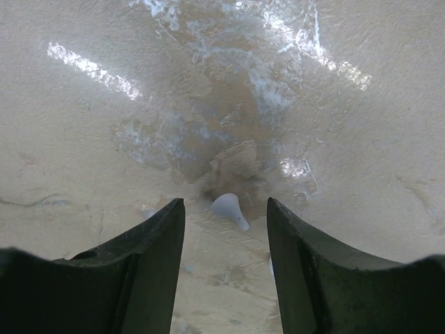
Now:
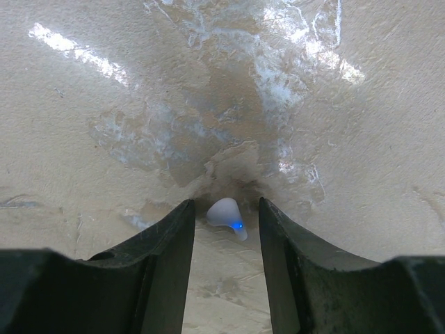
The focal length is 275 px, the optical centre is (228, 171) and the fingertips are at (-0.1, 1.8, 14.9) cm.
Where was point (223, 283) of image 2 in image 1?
[230, 271]
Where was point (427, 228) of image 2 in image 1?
[414, 215]
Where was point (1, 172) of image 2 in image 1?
[38, 175]
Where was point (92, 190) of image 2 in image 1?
[113, 188]
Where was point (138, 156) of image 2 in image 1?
[152, 157]
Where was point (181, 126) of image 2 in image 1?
[189, 130]
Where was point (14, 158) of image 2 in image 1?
[49, 162]
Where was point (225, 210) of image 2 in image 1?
[227, 203]
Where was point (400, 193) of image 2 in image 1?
[385, 183]
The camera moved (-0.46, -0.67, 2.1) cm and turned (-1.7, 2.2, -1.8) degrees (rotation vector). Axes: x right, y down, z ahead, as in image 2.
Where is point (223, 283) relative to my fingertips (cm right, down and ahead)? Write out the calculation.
In image 1: (230, 271)
Lens distortion: small
Without the rotation = (230, 271) rotated by (1.7, -2.2, 1.8) degrees = (216, 262)
Shift in y = 262 - 283 = -21 px
Pixels from centre = 262 - 171 = 91 px
Depth = (focal length * move down - pixels from centre * move ahead) / shift = (275 * (-0.67) - 91 * 2.1) / (-21) = (-184.25 - 191.1) / (-21) = -375.35 / (-21) = 17.9 cm
Right of the camera = (x - centre x) * depth / focal length = (223 - 228) * 17.9 / 275 = -0.3 cm
Down from the camera = (y - centre y) * depth / focal length = (283 - 171) * 17.9 / 275 = 7.3 cm
From the fingertips = (right, down, depth) - fingertips = (-0.3, 7.3, 17.9) - (-0.1, 1.8, 14.9) = (-0.2, 5.5, 3.0) cm
Between the fingers? no
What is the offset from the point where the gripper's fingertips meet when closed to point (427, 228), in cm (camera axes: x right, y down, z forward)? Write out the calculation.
In image 1: (414, 215)
Lens distortion: small
Without the rotation = (414, 215) rotated by (1.7, -2.2, 1.8) degrees = (397, 211)
Shift in x = 397 - 427 = -30 px
Pixels from centre = 397 - 228 = 169 px
Depth = (focal length * move right - pixels from centre * move ahead) / shift = (275 * (-0.46) - 169 * 2.1) / (-30) = (-126.5 - 354.9) / (-30) = -481.4 / (-30) = 16.0 cm
Right of the camera ~ 11.8 cm
Down from the camera ~ 3.4 cm
From the fingertips = (right, down, depth) - fingertips = (11.8, 3.4, 16.0) - (-0.1, 1.8, 14.9) = (11.9, 1.6, 1.1) cm
Between the fingers? no
